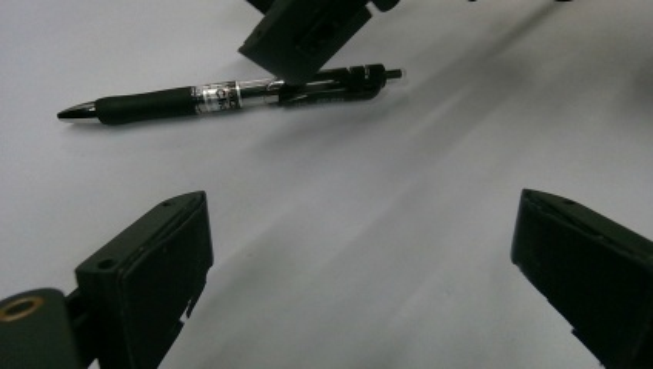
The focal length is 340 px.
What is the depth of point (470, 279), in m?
0.123
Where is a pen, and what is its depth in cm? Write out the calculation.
Pixel: (350, 83)
Edges: (58, 113), (394, 79)
Size in the image = sqrt((394 - 58)^2 + (113 - 79)^2) = 338 px
True size ≈ 14.6 cm
Distance = focal length * true size / size in the image = 340 * 14.6 / 338 = 14.7 cm
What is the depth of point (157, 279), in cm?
6.1
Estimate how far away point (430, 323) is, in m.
0.115
